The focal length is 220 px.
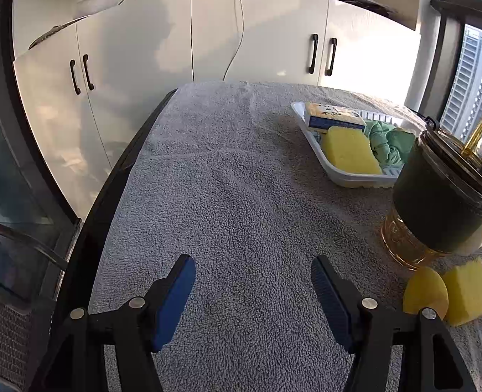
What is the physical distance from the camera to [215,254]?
0.166 m

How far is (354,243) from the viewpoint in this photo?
0.551 feet

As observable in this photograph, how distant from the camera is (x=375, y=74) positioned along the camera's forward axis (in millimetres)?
555

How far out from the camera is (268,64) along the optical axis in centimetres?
55.3

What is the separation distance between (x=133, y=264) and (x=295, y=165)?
19.8 cm

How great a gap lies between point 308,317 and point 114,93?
761 millimetres

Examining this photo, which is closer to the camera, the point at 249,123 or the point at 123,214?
the point at 123,214

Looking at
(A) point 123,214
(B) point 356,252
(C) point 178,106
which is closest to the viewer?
(B) point 356,252

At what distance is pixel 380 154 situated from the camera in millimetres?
236

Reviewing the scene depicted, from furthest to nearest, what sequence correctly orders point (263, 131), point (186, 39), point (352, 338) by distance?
1. point (186, 39)
2. point (263, 131)
3. point (352, 338)

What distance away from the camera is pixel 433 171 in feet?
0.332

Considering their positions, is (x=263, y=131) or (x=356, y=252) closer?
(x=356, y=252)

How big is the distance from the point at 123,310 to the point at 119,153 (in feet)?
2.668

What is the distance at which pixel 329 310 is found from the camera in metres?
0.080

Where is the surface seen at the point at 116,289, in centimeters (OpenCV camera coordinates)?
(-9.7, 7.1, 13.9)

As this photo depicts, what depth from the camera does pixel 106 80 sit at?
0.533 meters

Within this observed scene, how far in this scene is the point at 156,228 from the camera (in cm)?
18.3

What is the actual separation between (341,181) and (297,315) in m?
0.141

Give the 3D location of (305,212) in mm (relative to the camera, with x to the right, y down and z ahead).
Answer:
(59, 15, 197)

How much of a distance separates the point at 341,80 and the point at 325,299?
2.321ft

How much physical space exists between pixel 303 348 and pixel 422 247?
0.382 feet

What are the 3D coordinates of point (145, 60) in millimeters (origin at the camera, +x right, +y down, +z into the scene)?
(-285, -400, 514)

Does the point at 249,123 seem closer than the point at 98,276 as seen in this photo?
No
